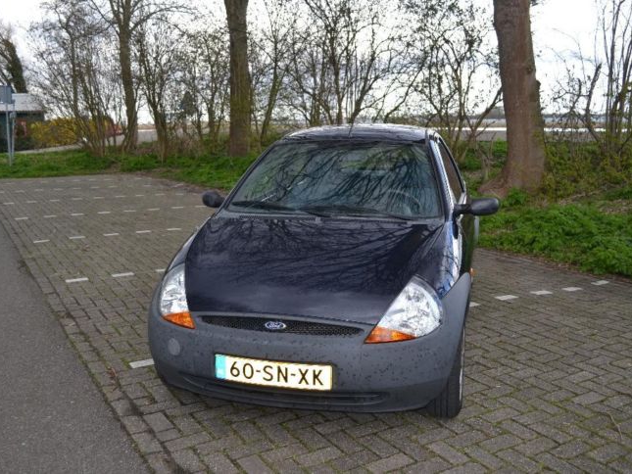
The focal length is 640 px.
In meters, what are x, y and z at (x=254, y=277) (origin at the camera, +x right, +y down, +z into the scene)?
(-0.32, 0.21, 3.31)

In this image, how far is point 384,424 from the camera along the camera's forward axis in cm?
340

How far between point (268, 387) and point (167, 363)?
585 mm

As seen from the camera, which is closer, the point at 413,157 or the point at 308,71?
the point at 413,157

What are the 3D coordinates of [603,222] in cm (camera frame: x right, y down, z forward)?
(355, -18, 788)

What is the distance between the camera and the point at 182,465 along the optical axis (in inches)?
117

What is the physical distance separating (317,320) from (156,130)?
1846 centimetres

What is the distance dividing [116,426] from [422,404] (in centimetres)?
161

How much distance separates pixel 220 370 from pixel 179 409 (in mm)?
621

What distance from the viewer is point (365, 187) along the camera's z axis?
4.36m

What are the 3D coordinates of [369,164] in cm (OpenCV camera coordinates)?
(38, -52, 451)

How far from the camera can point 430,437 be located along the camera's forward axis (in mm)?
3255

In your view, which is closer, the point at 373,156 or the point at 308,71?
the point at 373,156

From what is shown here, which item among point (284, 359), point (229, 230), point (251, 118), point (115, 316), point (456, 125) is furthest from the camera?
point (251, 118)

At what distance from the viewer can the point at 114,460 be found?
3029 mm

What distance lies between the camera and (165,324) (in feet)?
10.8

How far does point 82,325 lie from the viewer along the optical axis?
504cm

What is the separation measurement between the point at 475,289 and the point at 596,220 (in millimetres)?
2693

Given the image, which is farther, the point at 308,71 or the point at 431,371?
the point at 308,71

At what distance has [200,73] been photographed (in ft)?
57.5

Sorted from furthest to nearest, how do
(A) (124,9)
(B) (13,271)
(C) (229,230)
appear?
(A) (124,9) → (B) (13,271) → (C) (229,230)

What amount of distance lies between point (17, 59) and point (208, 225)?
48.3 meters

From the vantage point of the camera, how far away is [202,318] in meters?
3.20
